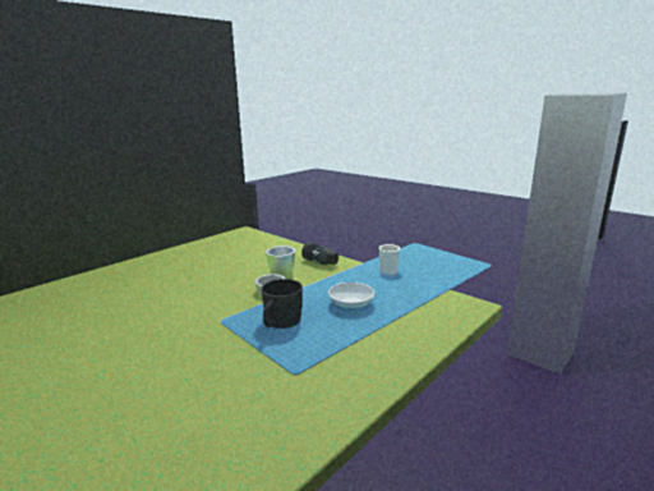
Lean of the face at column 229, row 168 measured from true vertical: 0 degrees
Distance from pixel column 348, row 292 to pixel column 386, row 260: 0.14 m
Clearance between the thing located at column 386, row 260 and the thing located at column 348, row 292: 0.12 m
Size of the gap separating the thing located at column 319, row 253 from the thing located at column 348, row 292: 0.14 m
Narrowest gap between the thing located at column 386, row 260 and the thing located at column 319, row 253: 0.10 m
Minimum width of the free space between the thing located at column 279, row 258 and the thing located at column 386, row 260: 0.19 m
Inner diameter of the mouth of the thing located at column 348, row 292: 0.08 m
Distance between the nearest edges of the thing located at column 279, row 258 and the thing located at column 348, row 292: 0.14 m
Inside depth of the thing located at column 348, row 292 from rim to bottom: 0.02 m
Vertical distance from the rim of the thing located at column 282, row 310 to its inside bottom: 0.06 m
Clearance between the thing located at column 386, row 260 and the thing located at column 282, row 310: 0.25 m
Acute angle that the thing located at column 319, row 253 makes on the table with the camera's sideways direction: 41 degrees
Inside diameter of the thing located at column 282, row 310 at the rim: 0.07 m
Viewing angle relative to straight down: 70 degrees
